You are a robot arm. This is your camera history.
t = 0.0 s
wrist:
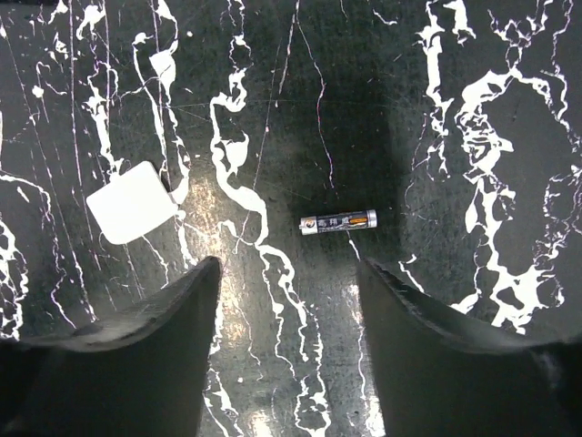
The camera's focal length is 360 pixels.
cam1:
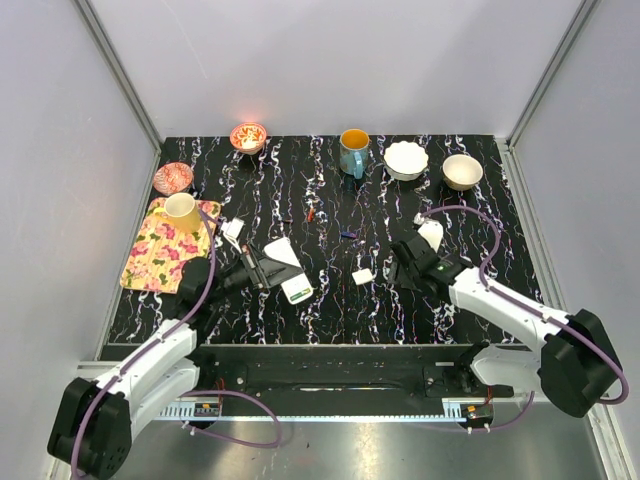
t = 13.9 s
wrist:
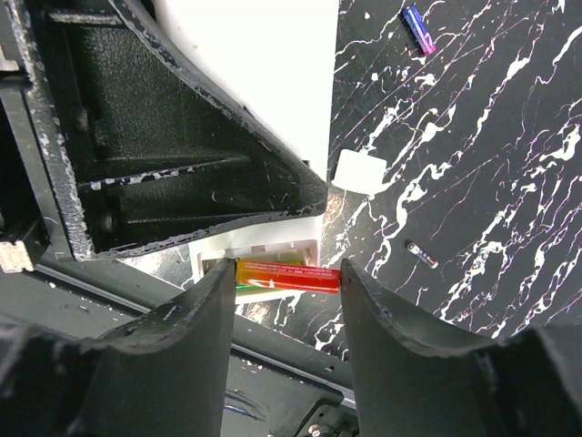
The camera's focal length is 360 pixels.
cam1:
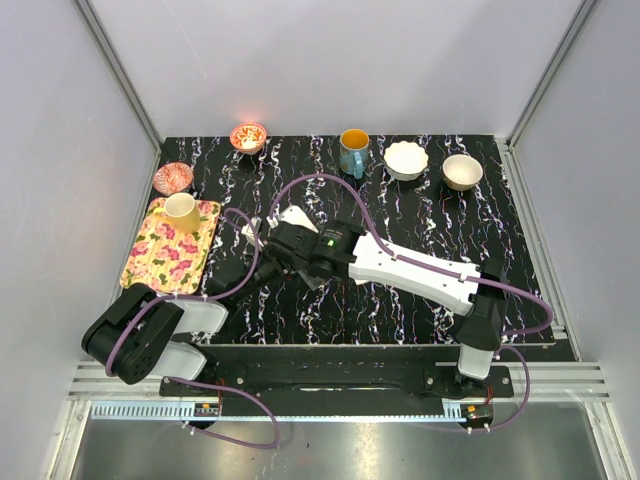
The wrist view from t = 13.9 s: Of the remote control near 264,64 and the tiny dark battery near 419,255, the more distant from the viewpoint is the tiny dark battery.
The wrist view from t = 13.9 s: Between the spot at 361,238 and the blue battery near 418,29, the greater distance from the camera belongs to the spot at 361,238.
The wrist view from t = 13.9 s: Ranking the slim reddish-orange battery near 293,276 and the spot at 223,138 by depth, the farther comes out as the slim reddish-orange battery near 293,276.
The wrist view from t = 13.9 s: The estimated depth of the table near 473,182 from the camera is 38 cm.
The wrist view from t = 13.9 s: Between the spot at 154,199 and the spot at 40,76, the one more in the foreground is the spot at 40,76.
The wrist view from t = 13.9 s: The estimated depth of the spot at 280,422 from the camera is 41 cm.
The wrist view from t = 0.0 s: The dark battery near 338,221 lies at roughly 20 cm from the camera.
